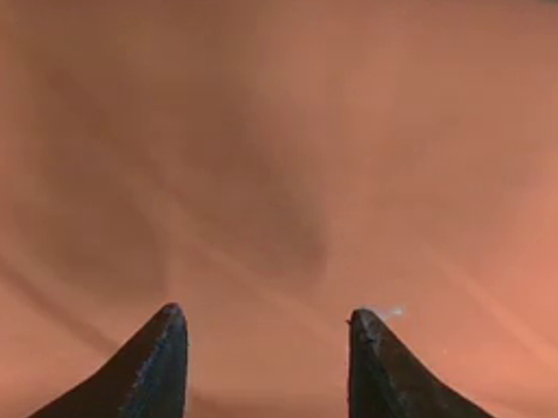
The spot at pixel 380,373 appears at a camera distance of 0.111 metres.
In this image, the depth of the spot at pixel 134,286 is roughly 0.158 metres.
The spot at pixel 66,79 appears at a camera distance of 0.132 metres.
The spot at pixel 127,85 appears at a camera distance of 0.135 metres.
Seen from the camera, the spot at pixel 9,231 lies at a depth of 0.146 metres.
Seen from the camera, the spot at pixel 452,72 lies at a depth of 0.146 metres.
